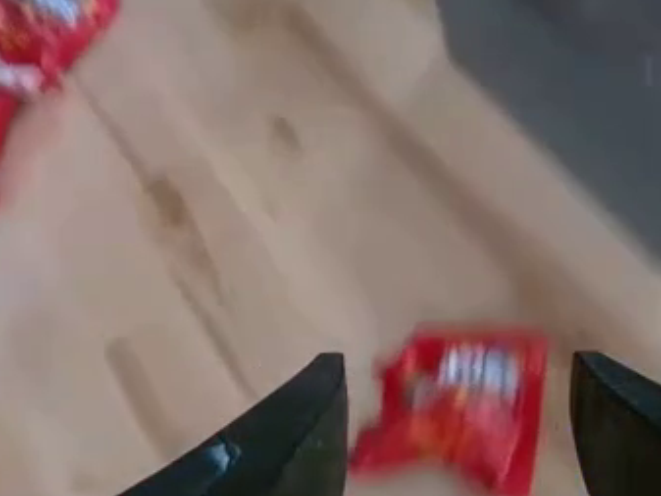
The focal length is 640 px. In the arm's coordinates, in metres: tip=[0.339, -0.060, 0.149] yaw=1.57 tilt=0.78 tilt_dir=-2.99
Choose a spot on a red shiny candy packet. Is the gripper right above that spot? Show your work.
Red shiny candy packet: at (456, 406)
Where the gripper would land: (497, 478)
Error right in the image ~ -0.014 m
Error up in the image ~ 0.025 m
Image right, in the arm's axes = (cos(yaw), sin(yaw)) = (cos(1.57), sin(1.57)) = (0.001, 1.000)
Image up, in the arm's axes = (-sin(yaw), cos(yaw)) = (-1.000, 0.001)
Move = error right * image right + error up * image up = -0.014 * (0.001, 1.000) + 0.025 * (-1.000, 0.001) = (-0.025, -0.014) m
Target = tip + move = (0.339, -0.060) + (-0.025, -0.014) = (0.314, -0.074) m
Distance to move = sqrt((-0.025)**2 + (-0.014)**2) = 0.029 m
Lined up (within 0.02 m)? 0.029 >= 0.02, so no
